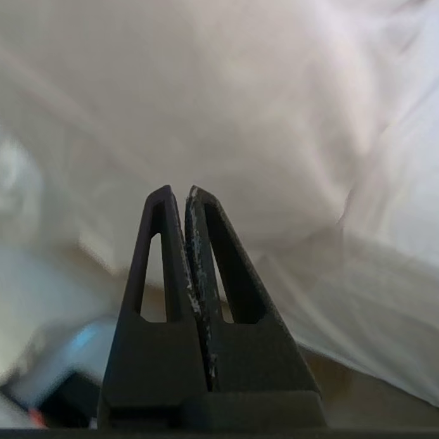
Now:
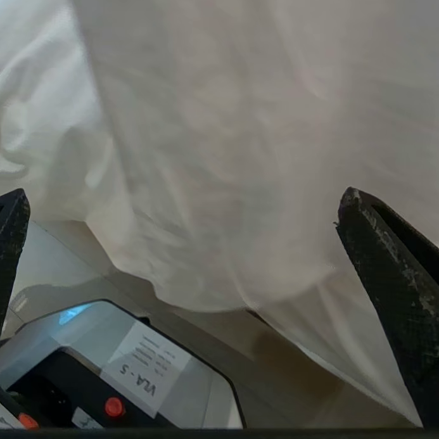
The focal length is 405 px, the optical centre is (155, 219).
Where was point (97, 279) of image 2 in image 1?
[106, 306]
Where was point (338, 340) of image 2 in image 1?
[308, 316]
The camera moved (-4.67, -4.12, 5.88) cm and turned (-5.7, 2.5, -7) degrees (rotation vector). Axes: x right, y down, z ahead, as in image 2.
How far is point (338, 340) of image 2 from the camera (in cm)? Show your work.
In image 1: (308, 316)
Lens distortion: small
Without the rotation = (308, 316) rotated by (5.7, -2.5, 7) degrees = (275, 289)
Shift in x = 275 - 338 = -63 px
Pixels from centre = 275 - 155 = 120 px
Depth = (focal length · move right - pixels from centre · move ahead) / shift = (405 · (-4.67) - 120 · 5.88) / (-63) = (-1891.35 - 705.6) / (-63) = -2596.95 / (-63) = 41.2 cm
